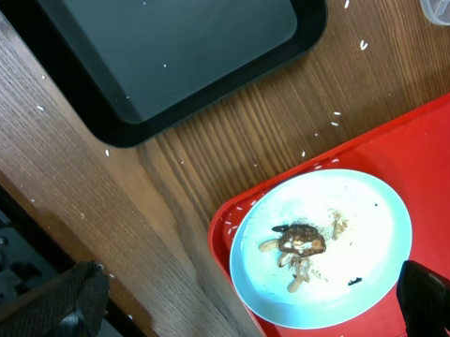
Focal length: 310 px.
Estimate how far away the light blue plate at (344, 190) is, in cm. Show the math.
Physical size ≈ 18.4 cm
Opposite edges: (233, 278), (410, 219)
Size in pixels = √((410 - 233)² + (278 - 219)²) = 187 px
Distance from the camera = focal length × physical size / size in pixels = 310 × 18.4 / 187 = 30.5 cm
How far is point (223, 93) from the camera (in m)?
0.23
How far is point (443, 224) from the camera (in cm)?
33.1
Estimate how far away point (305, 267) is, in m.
0.31
